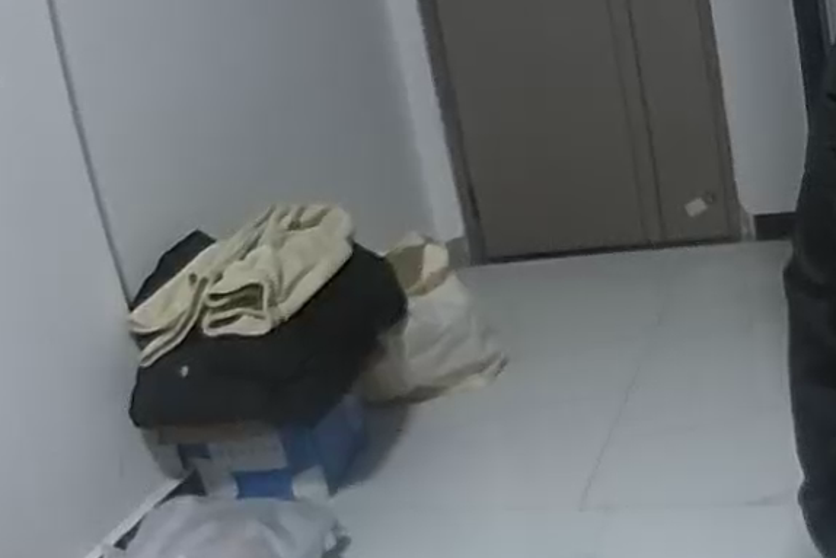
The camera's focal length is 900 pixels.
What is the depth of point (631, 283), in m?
2.40
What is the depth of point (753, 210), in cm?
257.6
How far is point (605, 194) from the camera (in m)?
2.68
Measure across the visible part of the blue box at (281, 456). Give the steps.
Real size ≈ 34.0 cm
Edge pixels: (192, 474), (365, 440)
Size in pixels = √((365 − 192)² + (474 − 440)²) = 176 px
